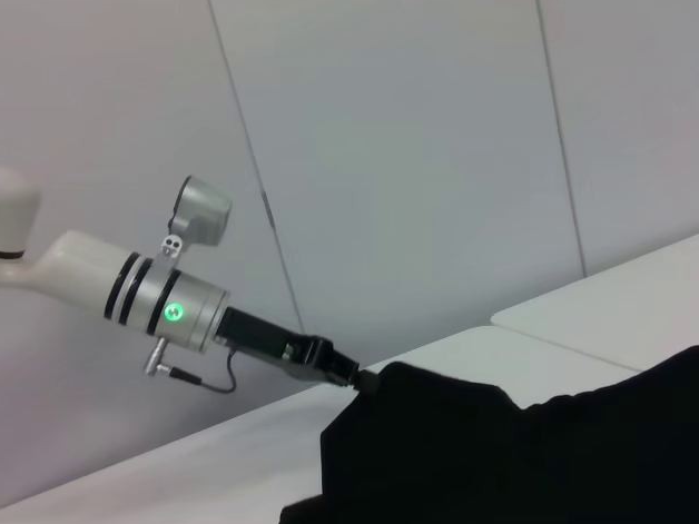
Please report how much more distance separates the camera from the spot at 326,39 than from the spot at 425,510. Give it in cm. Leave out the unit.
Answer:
31.2
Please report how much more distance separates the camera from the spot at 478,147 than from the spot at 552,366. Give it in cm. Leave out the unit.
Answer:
18.9
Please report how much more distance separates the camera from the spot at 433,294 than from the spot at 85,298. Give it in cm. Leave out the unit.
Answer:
36.4
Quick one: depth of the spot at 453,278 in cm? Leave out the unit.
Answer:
86.6
